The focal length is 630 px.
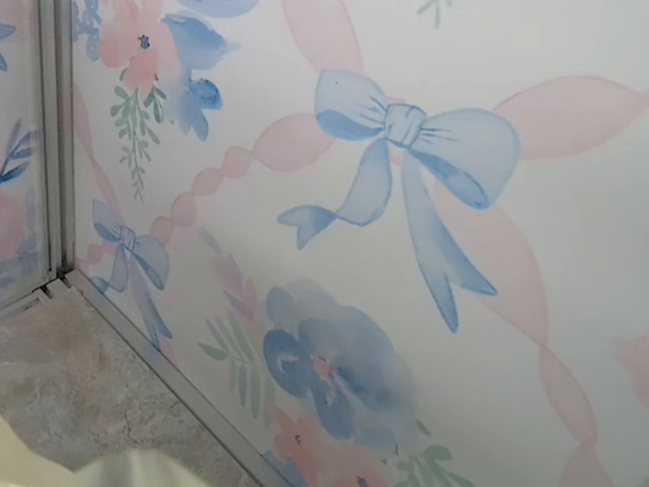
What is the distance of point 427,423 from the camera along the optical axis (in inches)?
22.32

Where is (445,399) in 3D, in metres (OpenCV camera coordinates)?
(0.081, 0.105, 0.548)

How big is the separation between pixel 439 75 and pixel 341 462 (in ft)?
1.162

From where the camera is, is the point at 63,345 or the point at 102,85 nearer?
the point at 102,85

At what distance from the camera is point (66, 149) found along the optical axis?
2.360 ft

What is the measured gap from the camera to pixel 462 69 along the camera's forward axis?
436 millimetres

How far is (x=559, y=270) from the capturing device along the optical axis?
45.8 cm

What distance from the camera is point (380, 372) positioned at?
0.574 meters

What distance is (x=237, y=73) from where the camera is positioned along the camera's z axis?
535mm

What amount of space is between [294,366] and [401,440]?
107 millimetres

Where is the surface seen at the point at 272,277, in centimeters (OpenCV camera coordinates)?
(-5.2, 2.8, 60.6)

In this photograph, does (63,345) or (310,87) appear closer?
(310,87)

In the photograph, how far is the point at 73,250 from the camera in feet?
2.639

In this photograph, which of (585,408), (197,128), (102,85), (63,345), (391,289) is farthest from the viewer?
(63,345)

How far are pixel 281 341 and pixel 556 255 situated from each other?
265 mm

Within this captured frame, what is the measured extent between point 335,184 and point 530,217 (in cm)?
14.0

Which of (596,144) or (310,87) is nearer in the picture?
(596,144)

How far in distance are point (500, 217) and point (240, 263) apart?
252 millimetres

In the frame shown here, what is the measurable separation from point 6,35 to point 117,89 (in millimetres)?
134

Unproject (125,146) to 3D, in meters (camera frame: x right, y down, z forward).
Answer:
(-0.216, -0.097, 0.662)

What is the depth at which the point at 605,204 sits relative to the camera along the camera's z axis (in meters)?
0.427

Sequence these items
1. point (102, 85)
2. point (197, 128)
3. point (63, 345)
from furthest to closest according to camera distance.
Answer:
point (63, 345)
point (102, 85)
point (197, 128)

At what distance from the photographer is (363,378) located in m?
0.589
